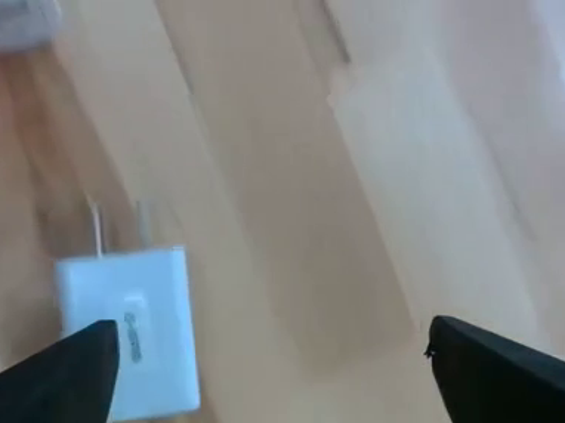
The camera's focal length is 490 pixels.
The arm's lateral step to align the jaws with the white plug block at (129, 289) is 0.043 meters to the left.
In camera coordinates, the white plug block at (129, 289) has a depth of 0.140 meters.
